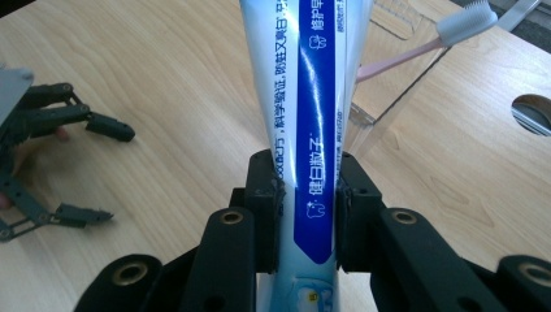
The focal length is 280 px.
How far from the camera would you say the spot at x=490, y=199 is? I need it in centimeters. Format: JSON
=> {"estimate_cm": 24.9}
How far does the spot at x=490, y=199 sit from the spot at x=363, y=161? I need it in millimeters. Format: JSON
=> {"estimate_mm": 115}
